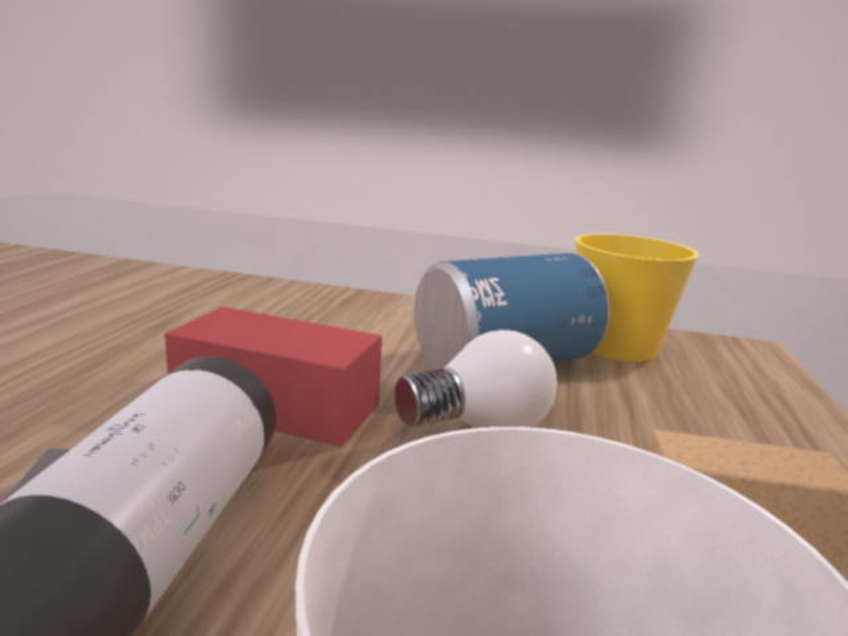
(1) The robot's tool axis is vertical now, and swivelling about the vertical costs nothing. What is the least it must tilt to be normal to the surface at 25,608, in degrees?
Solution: 43 degrees
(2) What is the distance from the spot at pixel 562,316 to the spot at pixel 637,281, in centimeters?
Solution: 6.9 centimeters
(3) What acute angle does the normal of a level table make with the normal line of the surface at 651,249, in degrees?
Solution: 80 degrees
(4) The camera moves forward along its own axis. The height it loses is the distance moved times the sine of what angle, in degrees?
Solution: 19 degrees
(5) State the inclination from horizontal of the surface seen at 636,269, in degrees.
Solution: 81 degrees
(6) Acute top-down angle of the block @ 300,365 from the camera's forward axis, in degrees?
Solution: 74 degrees
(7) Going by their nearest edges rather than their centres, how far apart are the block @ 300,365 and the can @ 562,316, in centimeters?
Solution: 4.9 centimeters
